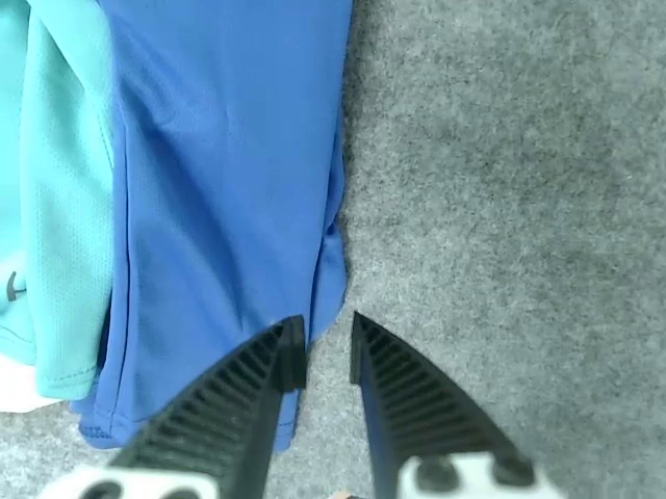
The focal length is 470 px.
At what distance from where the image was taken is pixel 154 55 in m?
0.154

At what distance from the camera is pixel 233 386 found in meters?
0.098

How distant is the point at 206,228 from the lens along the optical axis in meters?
0.182

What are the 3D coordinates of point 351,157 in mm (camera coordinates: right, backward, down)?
(9, -224, -45)

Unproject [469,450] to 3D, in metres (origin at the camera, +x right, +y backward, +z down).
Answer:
(0.022, -0.076, 0.032)

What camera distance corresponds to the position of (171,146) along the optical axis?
6.49 inches

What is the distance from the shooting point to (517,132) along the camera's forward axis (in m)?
0.221

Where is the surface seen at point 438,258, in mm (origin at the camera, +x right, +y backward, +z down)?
(53, -233, 4)

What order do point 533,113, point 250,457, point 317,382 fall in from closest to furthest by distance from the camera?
point 250,457, point 533,113, point 317,382

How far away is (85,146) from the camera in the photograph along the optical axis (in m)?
0.160

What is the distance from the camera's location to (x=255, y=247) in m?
0.195

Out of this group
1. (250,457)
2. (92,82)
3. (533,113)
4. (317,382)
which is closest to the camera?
(250,457)

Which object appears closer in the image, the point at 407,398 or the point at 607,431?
the point at 407,398

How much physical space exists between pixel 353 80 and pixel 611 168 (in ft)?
0.423

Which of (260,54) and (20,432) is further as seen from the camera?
(20,432)

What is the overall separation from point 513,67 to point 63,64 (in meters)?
0.183

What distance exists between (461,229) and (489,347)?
0.209 feet

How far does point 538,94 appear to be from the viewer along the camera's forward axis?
21.8cm

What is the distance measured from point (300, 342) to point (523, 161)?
158mm

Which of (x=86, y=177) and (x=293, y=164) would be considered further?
(x=293, y=164)

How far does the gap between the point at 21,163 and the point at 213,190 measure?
0.204ft

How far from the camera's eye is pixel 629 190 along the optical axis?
8.88 inches
